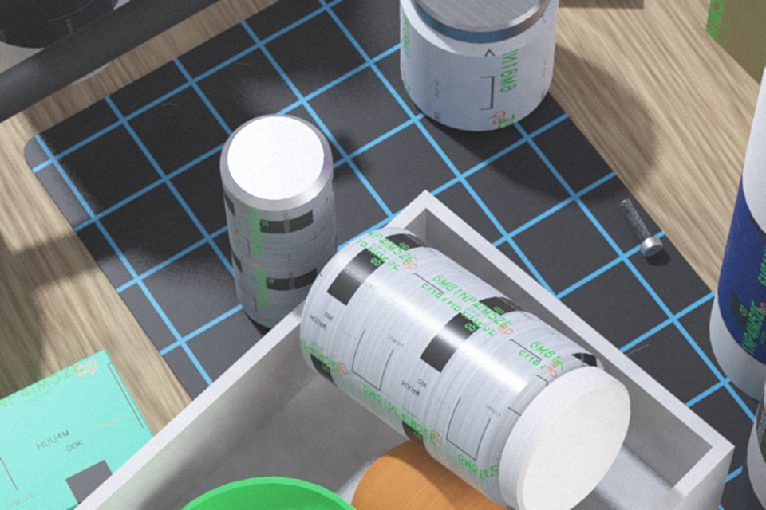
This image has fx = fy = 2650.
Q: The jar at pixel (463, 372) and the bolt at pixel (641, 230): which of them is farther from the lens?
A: the bolt
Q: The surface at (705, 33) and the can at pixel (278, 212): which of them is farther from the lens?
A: the surface at (705, 33)
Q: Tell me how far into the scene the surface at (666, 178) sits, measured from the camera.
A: roughly 4.6 feet
